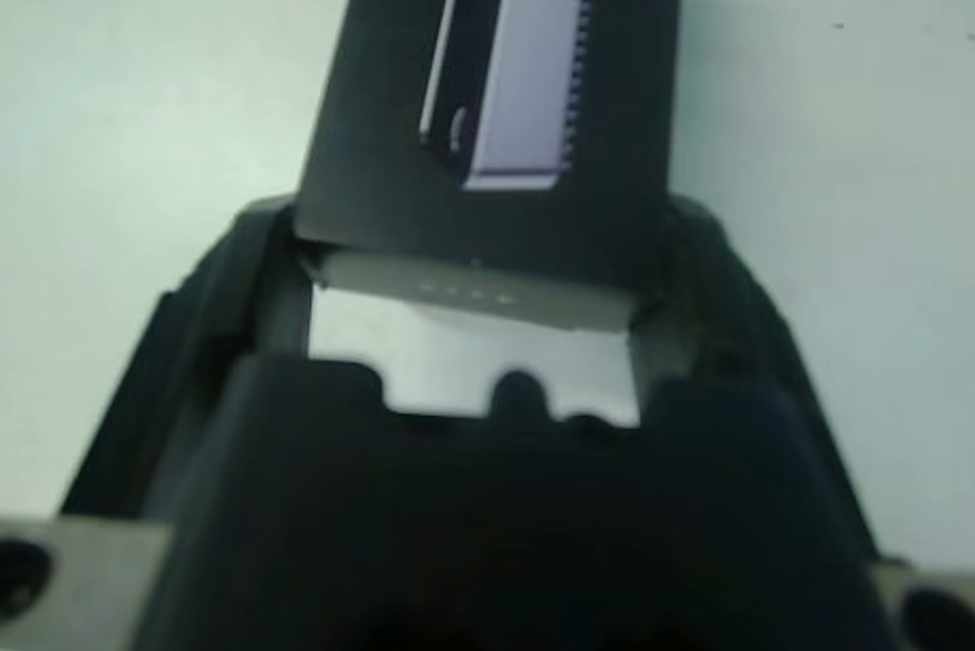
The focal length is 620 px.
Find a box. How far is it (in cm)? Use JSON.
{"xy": [488, 172], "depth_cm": 9.6}
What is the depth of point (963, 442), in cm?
16.5
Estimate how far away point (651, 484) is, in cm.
5.1
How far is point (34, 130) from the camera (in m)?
0.20
